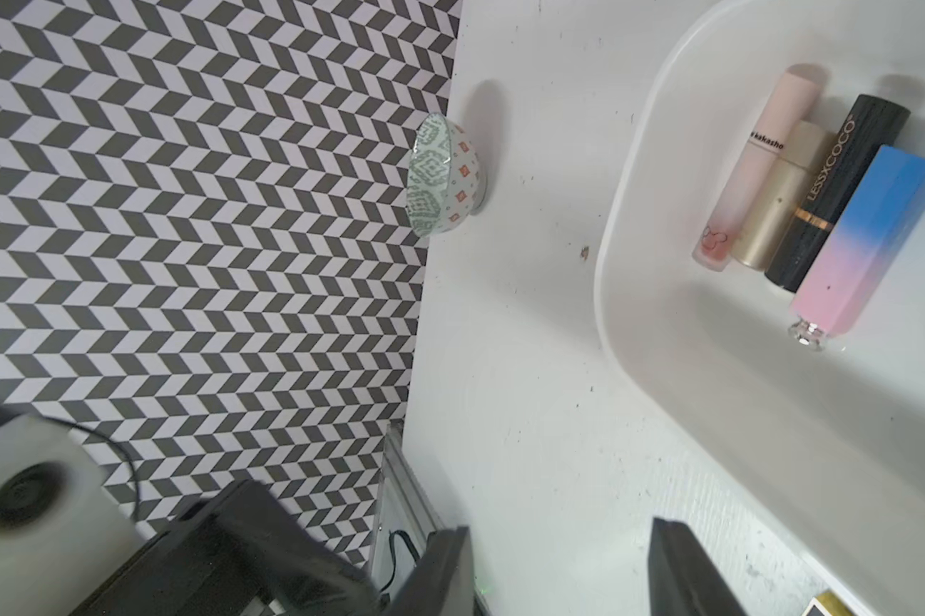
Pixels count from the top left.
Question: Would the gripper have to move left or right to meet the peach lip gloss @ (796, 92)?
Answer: Right, no doubt.

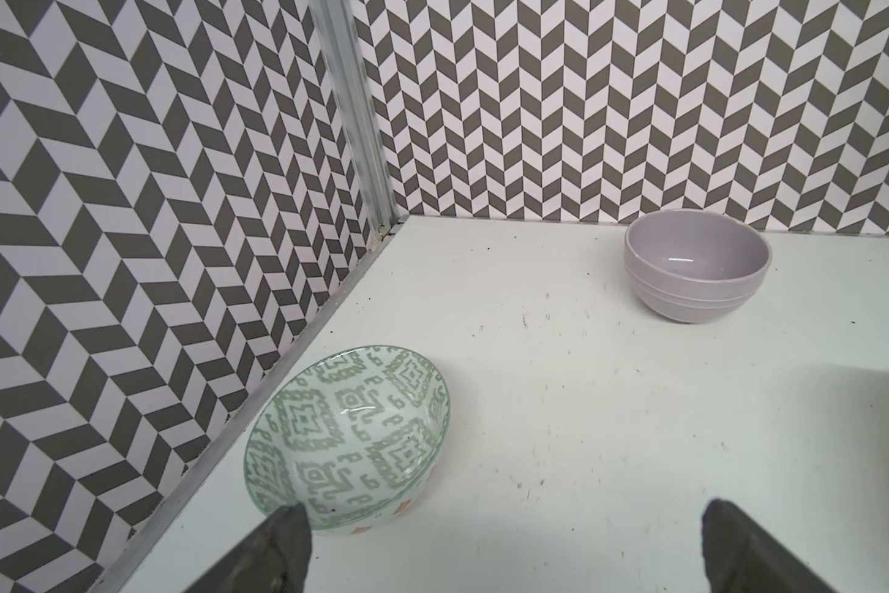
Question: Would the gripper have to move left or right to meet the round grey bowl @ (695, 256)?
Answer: Right, no doubt.

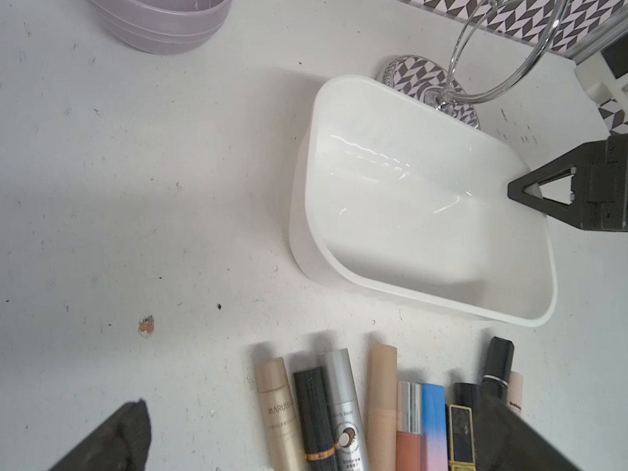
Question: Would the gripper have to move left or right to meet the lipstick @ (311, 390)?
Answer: Right, no doubt.

